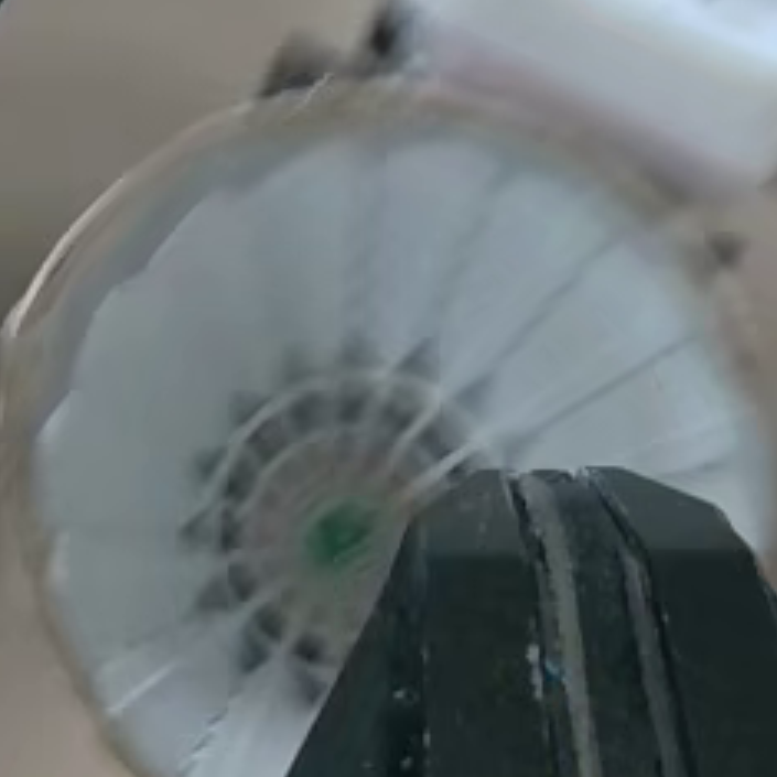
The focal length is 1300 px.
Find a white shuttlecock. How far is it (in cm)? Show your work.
Pixel: (362, 292)
Edges: (45, 599), (673, 226)
Apparent span = sqrt((673 - 45)^2 + (599 - 226)^2) = 730 px
Physical span: about 7.1 cm
Distance = focal length * physical span / apparent span = 1300 * 7.1 / 730 = 12.6 cm
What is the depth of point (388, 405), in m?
0.142
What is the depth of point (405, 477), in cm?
14.5
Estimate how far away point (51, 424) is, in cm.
11.9
